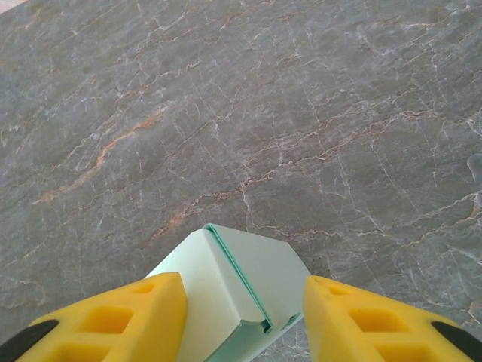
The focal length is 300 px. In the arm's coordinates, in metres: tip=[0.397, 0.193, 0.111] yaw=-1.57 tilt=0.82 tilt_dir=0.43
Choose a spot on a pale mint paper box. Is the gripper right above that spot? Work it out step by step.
Pale mint paper box: at (203, 302)
Going straight down, the gripper lands at: (248, 288)
Error right in the image ≈ -0.013 m
Error up in the image ≈ -0.004 m
Image right, in the arm's axes = (cos(yaw), sin(yaw)) = (cos(-1.57), sin(-1.57)) = (0.001, -1.000)
Image up, in the arm's axes = (-sin(yaw), cos(yaw)) = (1.000, 0.001)
Move = error right · image right + error up · image up = -0.013 · (0.001, -1.000) + (-0.004) · (1.000, 0.001) = (-0.004, 0.013) m
Target = tip + move = (0.397, 0.193) + (-0.004, 0.013) = (0.393, 0.206) m
Length of the move = √((-0.004)² + 0.013²) = 0.014 m
Lined up (within 0.02 m)? 0.014 < 0.02, so yes
